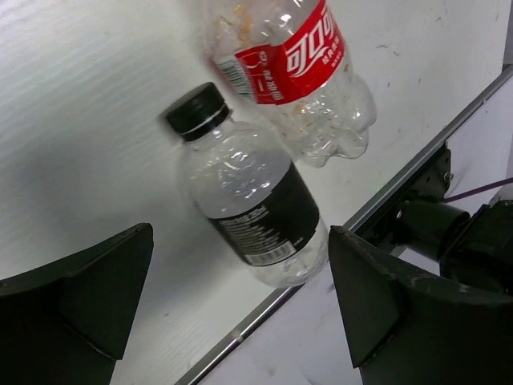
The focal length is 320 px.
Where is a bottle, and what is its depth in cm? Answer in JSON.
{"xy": [244, 184], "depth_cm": 16.8}
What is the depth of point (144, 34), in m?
0.16
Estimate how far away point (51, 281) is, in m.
0.08
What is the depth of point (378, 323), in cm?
9.0
